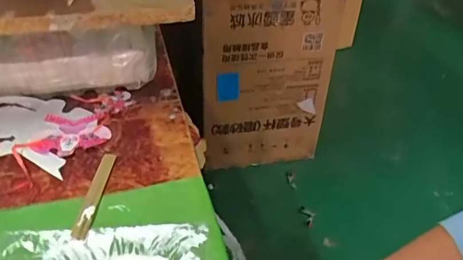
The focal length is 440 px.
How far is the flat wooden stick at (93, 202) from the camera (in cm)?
46.8
